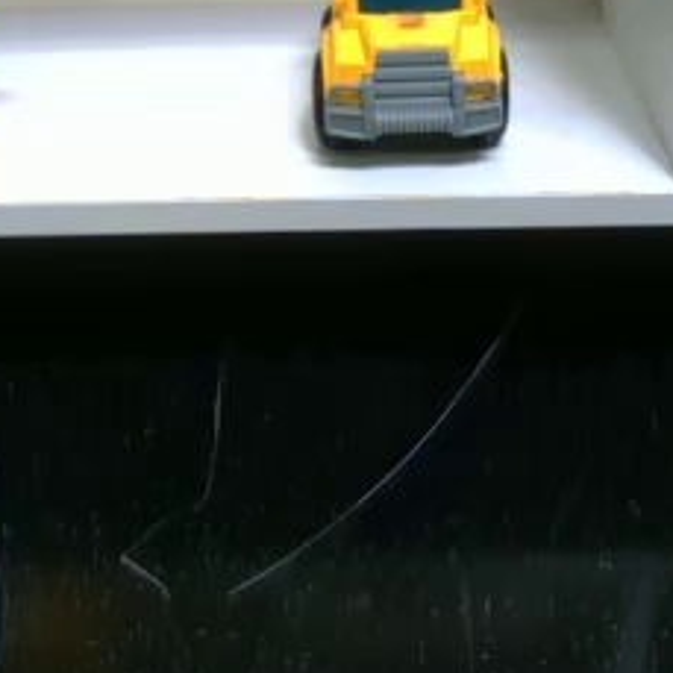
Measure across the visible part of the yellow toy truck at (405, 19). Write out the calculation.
True size ≈ 5.2 cm
Edge pixels: (323, 21), (490, 18)
Apparent size = √((490 − 323)² + (21 − 18)²) = 167 px
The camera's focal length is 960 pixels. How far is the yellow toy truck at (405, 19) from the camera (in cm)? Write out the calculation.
Depth = focal length × true size ÷ apparent size = 960 × 5.2 ÷ 167 = 29.9 cm
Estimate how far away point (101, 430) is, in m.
0.35
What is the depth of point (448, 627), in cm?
27.2
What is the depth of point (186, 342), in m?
0.39
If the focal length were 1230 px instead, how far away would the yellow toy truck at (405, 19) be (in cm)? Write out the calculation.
Depth = focal length × true size ÷ apparent size = 1230 × 5.2 ÷ 167 = 38.3 cm
